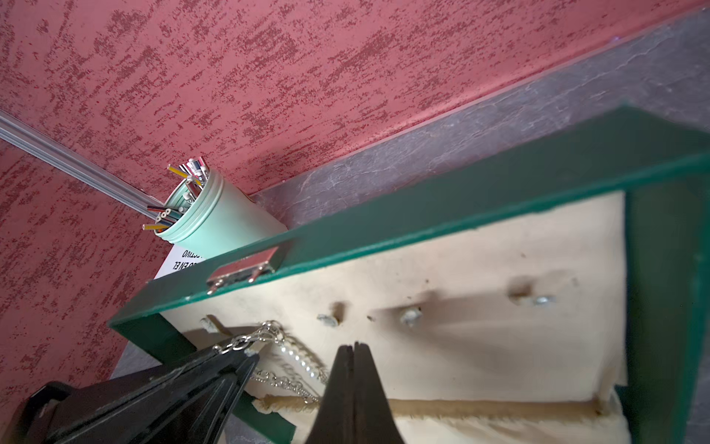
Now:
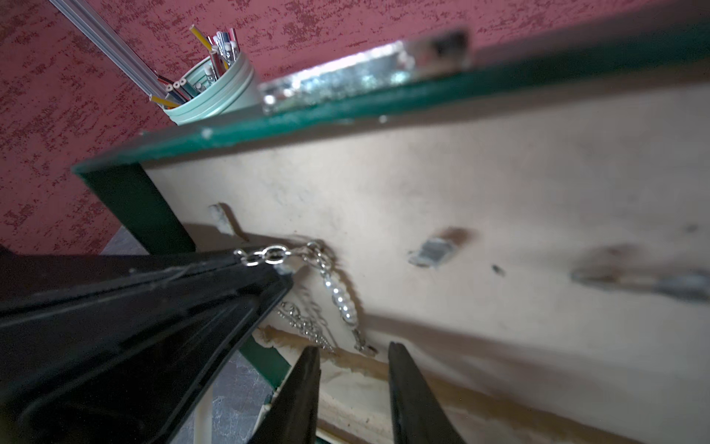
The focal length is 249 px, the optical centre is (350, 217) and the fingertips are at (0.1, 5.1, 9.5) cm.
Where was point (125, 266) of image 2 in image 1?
[147, 376]
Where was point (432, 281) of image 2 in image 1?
[345, 332]
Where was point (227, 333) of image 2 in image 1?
[219, 405]
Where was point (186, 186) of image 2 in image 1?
[184, 312]
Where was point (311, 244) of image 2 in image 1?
[267, 325]
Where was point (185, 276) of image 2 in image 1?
[183, 373]
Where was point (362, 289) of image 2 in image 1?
[312, 346]
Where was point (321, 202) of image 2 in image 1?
[266, 303]
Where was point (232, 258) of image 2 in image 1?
[213, 352]
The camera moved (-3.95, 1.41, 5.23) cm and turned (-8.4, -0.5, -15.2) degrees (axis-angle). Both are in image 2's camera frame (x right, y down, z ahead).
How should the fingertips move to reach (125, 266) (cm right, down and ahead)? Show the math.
In image 1: (147, 376)
Lens distortion: small, but non-square pixels can throw off triangulation
Depth by eye ~ 7.5 cm
Right of the camera = (x - centre x) * depth / focal length = (125 - 350) * 7.5 / 249 = -6.8 cm
Down from the camera = (y - centre y) * depth / focal length = (266 - 217) * 7.5 / 249 = 1.5 cm
From the fingertips = (right, down, depth) - fingertips = (-6.8, 1.5, 7.5) - (0.1, 5.1, 9.5) = (-6.9, -3.6, -2.0) cm
Would closing now pinch that exact spot? no
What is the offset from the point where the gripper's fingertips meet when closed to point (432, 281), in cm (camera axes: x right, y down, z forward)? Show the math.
In image 1: (345, 332)
Lens distortion: small
Without the rotation = (345, 332) rotated by (8.4, 0.5, 15.2) degrees = (324, 286)
Disparity in x = 324 - 432 = -108 px
Pixels from centre = 324 - 350 = -26 px
Depth = (focal length * move right - pixels from centre * move ahead) / disparity = (249 * (-3.95) - (-26) * 5.23) / (-108) = (-983.55 - (-135.98)) / (-108) = -847.57 / (-108) = 7.8 cm
Right of the camera = (x - centre x) * depth / focal length = (432 - 350) * 7.8 / 249 = 2.6 cm
Down from the camera = (y - centre y) * depth / focal length = (281 - 217) * 7.8 / 249 = 2.0 cm
From the fingertips = (right, down, depth) - fingertips = (2.6, 2.0, 7.8) - (0.1, 5.1, 9.5) = (2.5, -3.1, -1.7) cm
Would closing now pinch that exact spot? no
